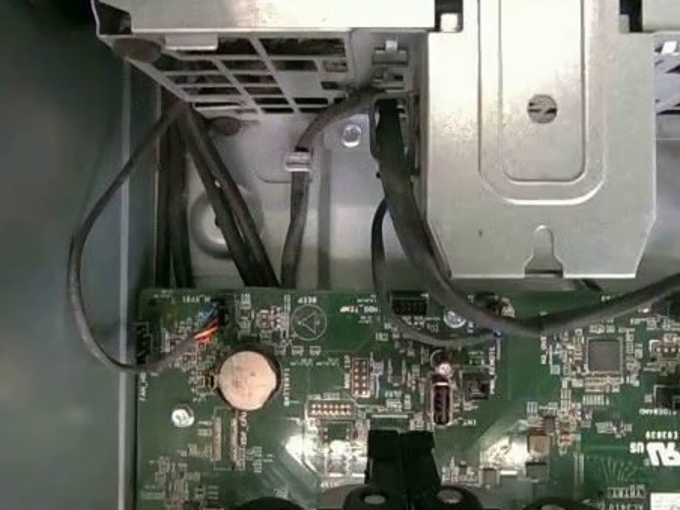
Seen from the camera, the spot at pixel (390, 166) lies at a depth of 139 millimetres.
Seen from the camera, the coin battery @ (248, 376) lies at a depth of 205 millimetres.
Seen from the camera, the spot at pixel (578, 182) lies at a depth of 123 millimetres.
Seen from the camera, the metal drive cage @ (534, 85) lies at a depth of 123 millimetres.
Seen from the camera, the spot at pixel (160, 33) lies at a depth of 132 millimetres.
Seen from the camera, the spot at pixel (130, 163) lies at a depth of 187 millimetres.
